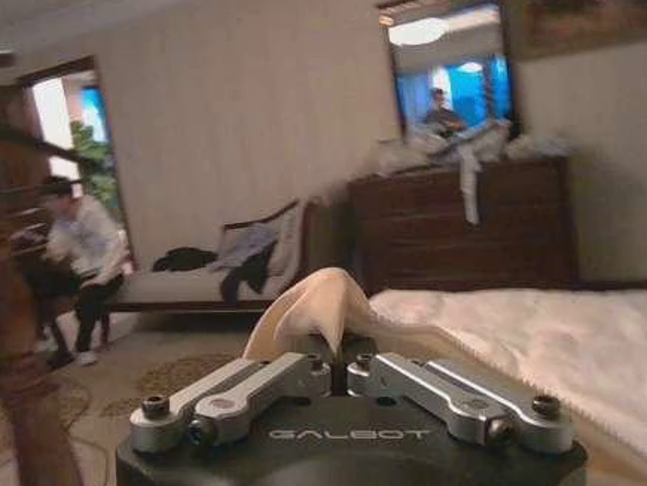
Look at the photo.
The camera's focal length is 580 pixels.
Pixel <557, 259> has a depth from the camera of 304 cm.
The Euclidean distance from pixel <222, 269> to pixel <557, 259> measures 203 cm.
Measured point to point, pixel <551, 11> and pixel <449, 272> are 157 cm apart.
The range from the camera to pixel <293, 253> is 336 cm.
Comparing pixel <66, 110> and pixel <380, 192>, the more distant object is pixel <66, 110>.
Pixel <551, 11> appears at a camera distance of 322 cm.
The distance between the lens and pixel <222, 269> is 384 cm.
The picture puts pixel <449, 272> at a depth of 327 cm.
